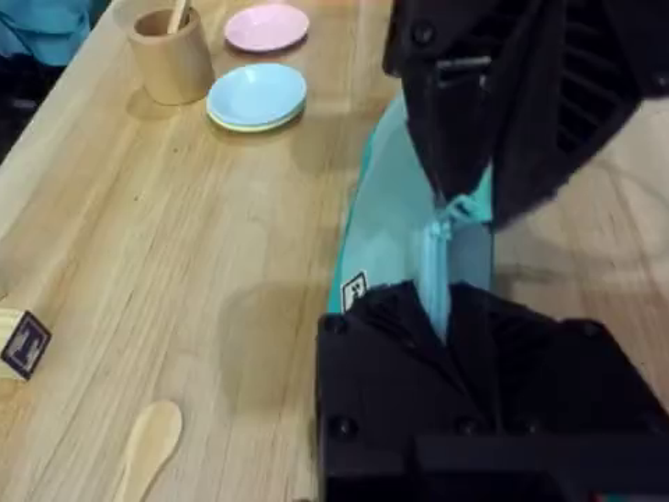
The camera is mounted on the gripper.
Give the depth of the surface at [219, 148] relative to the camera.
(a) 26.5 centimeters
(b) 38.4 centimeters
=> (b) 38.4 centimeters
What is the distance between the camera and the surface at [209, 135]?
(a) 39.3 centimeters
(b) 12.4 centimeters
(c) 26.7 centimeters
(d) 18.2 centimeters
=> (a) 39.3 centimeters
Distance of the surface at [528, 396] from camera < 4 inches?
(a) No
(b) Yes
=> (a) No
